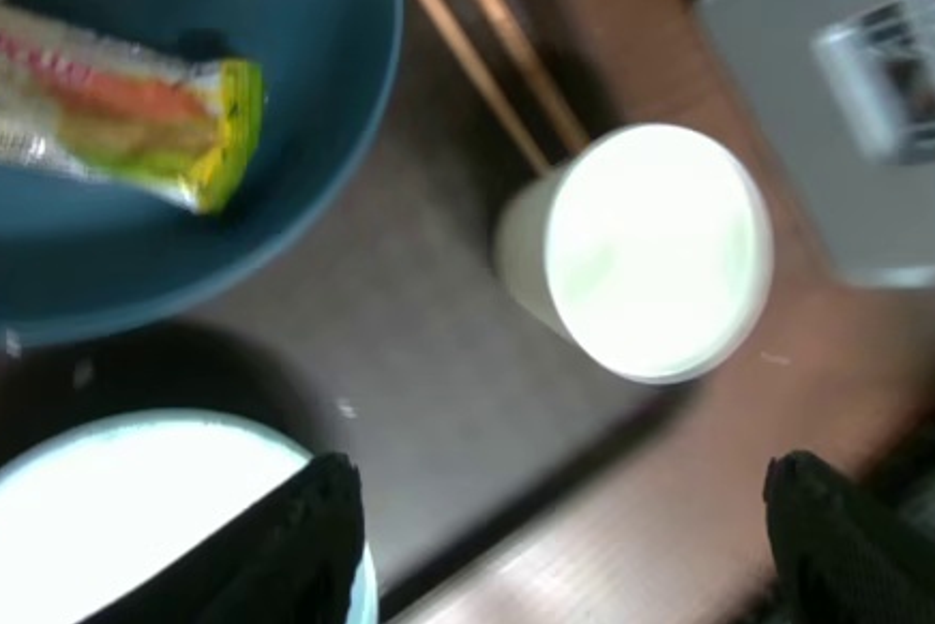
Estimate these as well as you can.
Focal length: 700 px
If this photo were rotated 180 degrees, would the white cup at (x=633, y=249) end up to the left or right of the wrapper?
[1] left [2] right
1
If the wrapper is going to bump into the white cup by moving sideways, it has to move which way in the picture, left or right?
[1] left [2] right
2
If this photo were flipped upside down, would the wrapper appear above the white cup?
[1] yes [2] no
2
